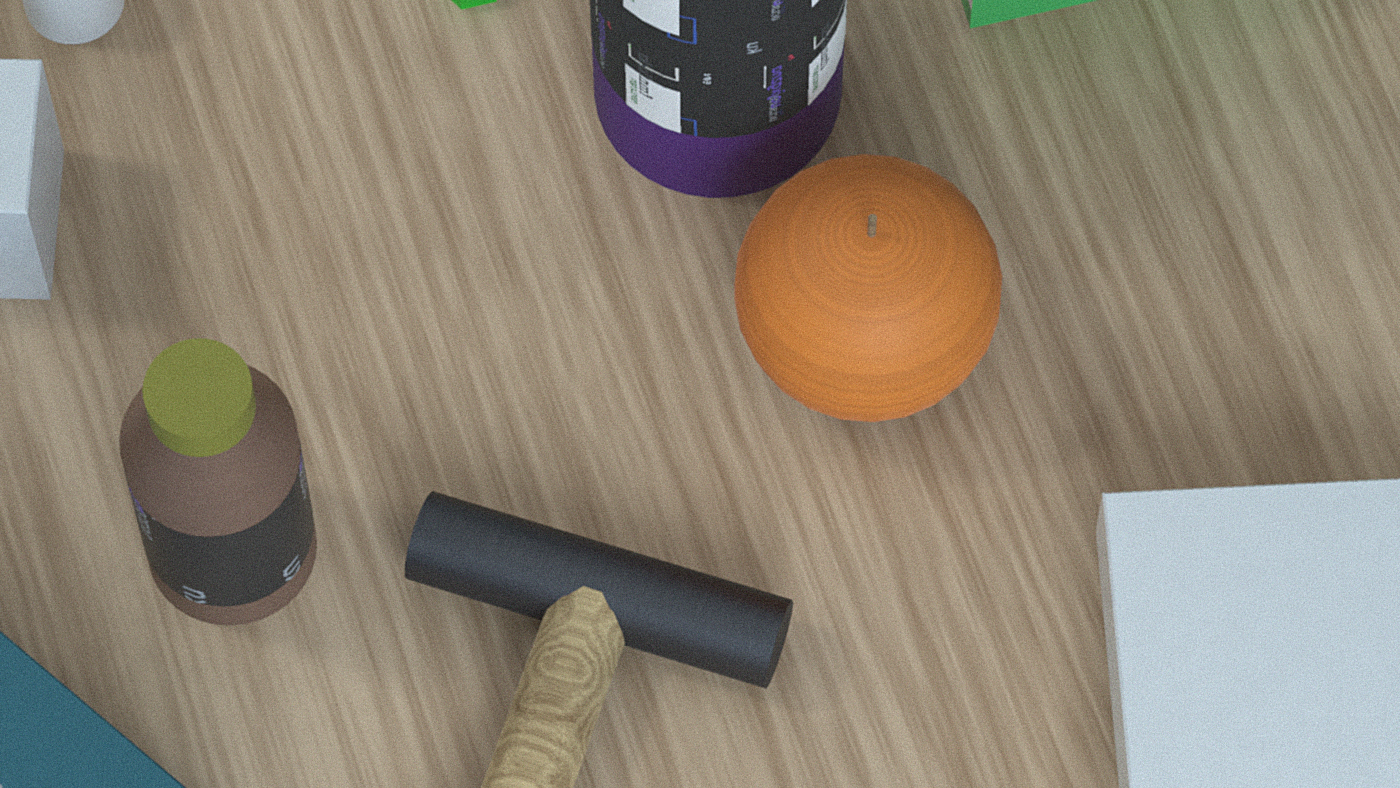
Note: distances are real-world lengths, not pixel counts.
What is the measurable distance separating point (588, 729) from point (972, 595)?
4.83 inches

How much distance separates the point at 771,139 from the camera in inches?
60.47

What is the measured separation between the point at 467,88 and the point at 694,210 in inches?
3.19

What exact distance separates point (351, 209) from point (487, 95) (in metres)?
0.056

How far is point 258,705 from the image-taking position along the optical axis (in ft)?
4.910

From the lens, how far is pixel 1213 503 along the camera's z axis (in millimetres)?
1490

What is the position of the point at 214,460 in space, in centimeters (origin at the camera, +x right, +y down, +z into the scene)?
(-13.4, 1.8, 142.3)

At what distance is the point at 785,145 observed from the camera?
5.068 feet

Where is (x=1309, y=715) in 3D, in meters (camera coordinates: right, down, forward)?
(0.173, 0.091, 1.463)

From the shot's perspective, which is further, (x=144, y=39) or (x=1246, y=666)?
(x=144, y=39)

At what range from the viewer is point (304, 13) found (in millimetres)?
1590

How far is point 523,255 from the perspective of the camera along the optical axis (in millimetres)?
1556

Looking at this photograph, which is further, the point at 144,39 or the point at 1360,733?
the point at 144,39

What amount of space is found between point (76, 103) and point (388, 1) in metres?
0.101

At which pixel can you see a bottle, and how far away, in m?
(218, 485), 1.428 m

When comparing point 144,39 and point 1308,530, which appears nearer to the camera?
point 1308,530

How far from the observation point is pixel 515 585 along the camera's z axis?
1488mm

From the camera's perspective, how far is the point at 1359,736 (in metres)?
1.461
